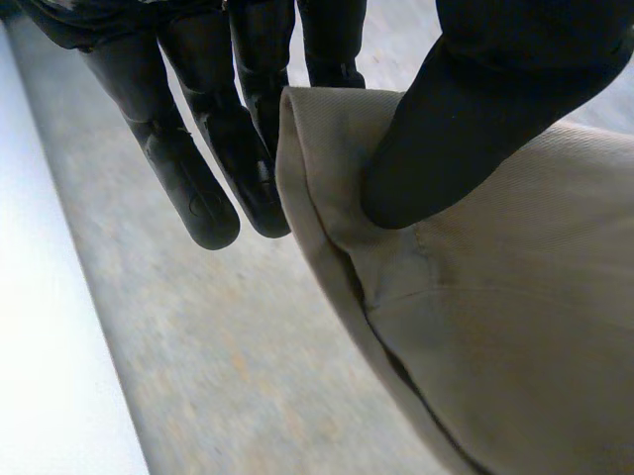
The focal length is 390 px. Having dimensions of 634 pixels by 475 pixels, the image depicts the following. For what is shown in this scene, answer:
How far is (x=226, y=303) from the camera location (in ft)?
2.58

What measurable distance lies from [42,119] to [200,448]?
0.90m

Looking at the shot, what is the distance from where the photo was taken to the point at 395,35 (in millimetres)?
923

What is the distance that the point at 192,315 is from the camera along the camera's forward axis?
782 millimetres

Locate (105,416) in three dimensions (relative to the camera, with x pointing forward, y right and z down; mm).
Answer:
(663, -365, 302)

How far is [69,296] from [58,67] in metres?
0.69

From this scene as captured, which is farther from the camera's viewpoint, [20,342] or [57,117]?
[57,117]

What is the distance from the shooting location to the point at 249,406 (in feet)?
2.35

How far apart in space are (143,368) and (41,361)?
18.6 cm

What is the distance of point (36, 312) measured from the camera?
0.65 metres

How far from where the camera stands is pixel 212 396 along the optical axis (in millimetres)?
726

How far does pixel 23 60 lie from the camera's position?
41.79 inches

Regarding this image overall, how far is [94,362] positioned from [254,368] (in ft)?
0.96

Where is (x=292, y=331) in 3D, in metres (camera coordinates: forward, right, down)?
(0.757, -0.049, 0.176)

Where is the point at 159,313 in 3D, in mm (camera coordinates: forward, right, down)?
(789, -321, 148)

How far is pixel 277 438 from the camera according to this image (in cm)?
69.2

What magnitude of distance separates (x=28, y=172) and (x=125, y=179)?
7.71 inches

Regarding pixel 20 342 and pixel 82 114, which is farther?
pixel 82 114

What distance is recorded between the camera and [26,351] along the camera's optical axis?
58.7 centimetres

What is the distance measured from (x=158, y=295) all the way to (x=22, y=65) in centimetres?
80.4

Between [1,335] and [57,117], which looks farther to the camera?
[57,117]
